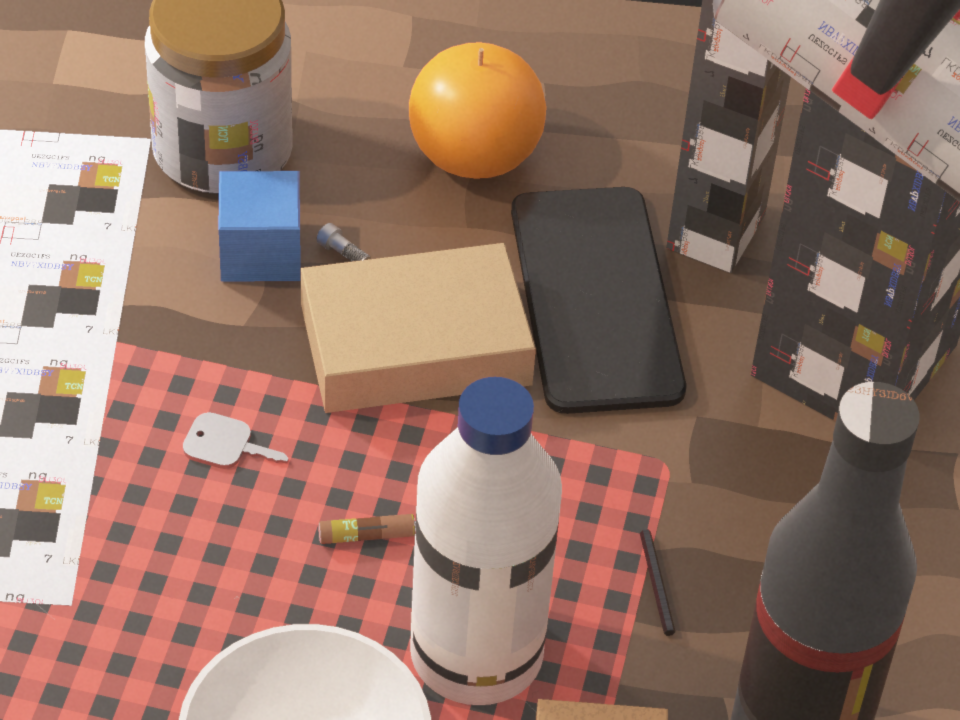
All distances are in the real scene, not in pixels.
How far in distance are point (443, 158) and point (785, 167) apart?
0.185 meters

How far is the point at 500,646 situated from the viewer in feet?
3.743

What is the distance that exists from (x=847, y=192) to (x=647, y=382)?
16.0cm

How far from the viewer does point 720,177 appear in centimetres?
130.3

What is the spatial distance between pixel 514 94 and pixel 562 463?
0.200 meters

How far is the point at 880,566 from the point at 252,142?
0.449 meters

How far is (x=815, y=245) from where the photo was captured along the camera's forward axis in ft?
3.987

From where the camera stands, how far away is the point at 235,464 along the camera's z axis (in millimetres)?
1254

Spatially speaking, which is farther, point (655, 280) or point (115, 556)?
point (655, 280)

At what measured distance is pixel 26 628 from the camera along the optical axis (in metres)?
1.189

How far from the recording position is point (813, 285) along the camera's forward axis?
1234 millimetres

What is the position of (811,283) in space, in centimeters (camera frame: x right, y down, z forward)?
(15.4, -3.6, 123.4)

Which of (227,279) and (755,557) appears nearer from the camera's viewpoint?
(755,557)

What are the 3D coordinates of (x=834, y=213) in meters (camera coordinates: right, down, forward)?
(0.159, -0.066, 1.194)

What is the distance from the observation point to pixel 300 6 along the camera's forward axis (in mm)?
1462

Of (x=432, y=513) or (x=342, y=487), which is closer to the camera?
(x=432, y=513)

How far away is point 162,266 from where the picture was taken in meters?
1.333
